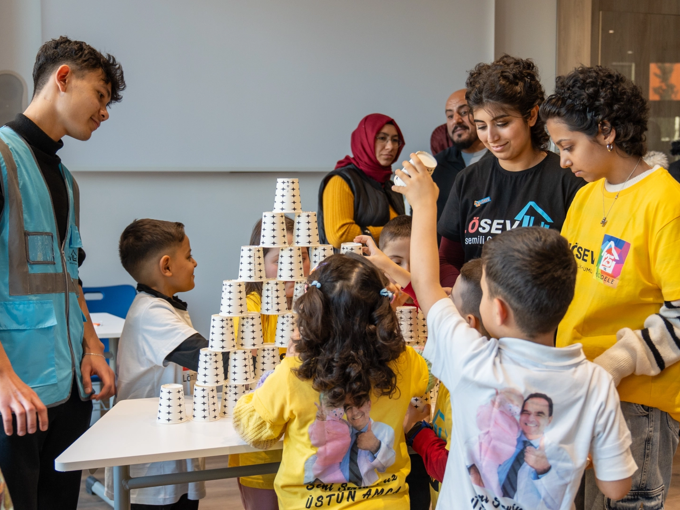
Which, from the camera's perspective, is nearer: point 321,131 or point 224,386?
point 224,386

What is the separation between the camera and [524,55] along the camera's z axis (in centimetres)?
472

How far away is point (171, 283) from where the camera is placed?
214cm

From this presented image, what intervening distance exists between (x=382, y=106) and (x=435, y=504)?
320 cm

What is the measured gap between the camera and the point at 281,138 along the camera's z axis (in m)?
4.25

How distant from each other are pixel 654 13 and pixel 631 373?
4.57m

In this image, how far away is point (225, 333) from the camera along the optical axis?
1698mm

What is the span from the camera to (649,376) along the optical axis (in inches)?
53.7

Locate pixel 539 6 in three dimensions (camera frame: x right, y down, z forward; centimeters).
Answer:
(152, -189, 472)

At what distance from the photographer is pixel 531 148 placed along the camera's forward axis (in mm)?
1813

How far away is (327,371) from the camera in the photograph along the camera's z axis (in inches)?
54.0

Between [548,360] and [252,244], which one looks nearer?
[548,360]

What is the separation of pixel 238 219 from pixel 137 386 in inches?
91.9

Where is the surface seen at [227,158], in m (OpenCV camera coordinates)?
(-0.76, -0.65, 4.17)

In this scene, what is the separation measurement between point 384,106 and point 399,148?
1.11m

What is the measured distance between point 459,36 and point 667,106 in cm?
188

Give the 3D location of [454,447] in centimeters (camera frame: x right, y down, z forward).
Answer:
(23, 39, 125)

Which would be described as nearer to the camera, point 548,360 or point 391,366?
point 548,360

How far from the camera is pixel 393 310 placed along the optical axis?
1480mm

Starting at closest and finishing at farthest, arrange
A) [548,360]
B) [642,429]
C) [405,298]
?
1. [548,360]
2. [642,429]
3. [405,298]

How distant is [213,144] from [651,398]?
131 inches

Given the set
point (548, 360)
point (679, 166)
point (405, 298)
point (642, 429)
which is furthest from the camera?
point (679, 166)

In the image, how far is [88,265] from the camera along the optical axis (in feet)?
13.2
